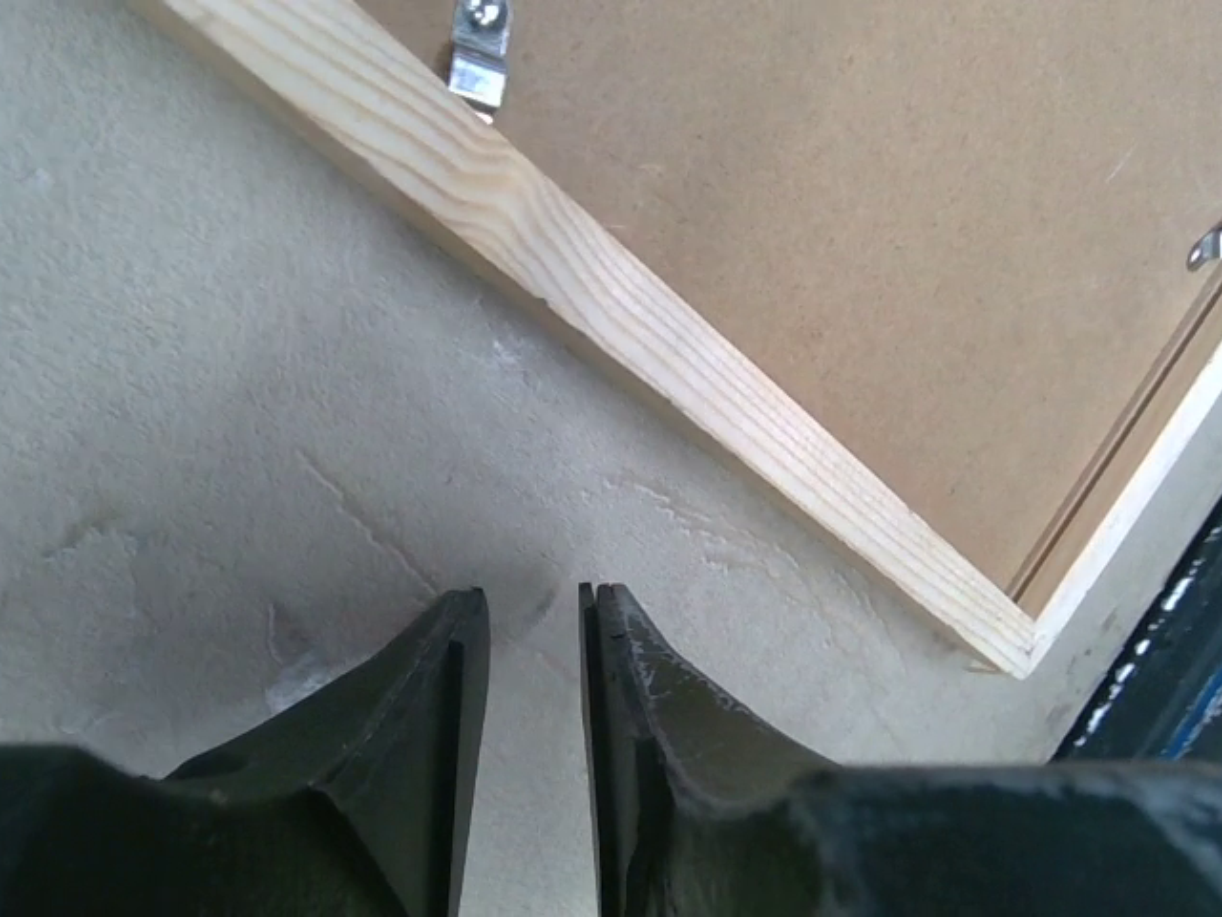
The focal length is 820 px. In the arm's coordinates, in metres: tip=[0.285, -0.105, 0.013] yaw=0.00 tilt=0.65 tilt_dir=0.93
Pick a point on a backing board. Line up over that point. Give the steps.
Backing board: at (904, 230)
Spot straight below the gripper: (519, 586)
Gap right in the image ≈ 0.078 m
Gap up in the image ≈ 0.064 m
Image right, in the arm's axes = (cos(yaw), sin(yaw)) = (cos(0.00), sin(0.00)) = (1.000, 0.000)
Image up, in the arm's axes = (-sin(yaw), cos(yaw)) = (0.000, 1.000)
Move = gap right · image right + gap up · image up = 0.078 · (1.000, 0.000) + 0.064 · (0.000, 1.000) = (0.078, 0.064) m
Target = tip + move = (0.285, -0.105) + (0.078, 0.064) = (0.363, -0.041) m
Length of the move = √(0.078² + 0.064²) = 0.101 m
Lined up already (within 0.02 m)? 0.101 ≥ 0.02, so no
